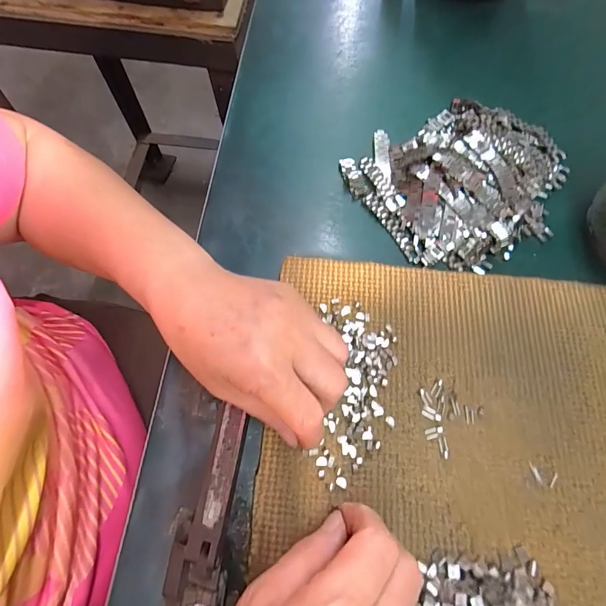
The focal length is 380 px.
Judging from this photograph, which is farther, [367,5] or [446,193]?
[367,5]

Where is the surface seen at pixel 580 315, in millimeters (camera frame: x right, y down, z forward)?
(210, 7, 296)

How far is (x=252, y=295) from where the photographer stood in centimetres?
22.6

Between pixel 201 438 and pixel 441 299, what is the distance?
0.202 meters

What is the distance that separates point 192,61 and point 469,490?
509 millimetres

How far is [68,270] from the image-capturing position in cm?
67.7

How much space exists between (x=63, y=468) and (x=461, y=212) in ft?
1.166

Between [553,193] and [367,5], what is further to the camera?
[367,5]

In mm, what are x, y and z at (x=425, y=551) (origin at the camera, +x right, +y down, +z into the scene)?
(74, 147, 252)

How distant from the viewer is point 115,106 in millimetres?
1323

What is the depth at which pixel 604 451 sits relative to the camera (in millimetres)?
275

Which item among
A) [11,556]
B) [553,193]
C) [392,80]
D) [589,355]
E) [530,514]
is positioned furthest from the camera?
[392,80]

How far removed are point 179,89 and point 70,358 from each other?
1155 millimetres

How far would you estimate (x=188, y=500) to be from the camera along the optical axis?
0.257 metres

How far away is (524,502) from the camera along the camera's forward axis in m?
0.263

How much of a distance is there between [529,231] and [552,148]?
98 millimetres

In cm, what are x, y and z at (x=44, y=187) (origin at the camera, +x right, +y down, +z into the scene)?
(-19.3, -8.8, 26.8)

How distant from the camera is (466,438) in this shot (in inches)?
10.67

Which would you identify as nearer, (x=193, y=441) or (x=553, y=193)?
(x=193, y=441)

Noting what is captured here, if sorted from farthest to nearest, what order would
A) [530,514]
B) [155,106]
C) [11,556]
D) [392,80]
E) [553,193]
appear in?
[155,106], [392,80], [553,193], [530,514], [11,556]

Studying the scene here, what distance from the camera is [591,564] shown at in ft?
0.842

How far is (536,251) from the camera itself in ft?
1.067

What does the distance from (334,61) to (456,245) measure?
23.0 cm
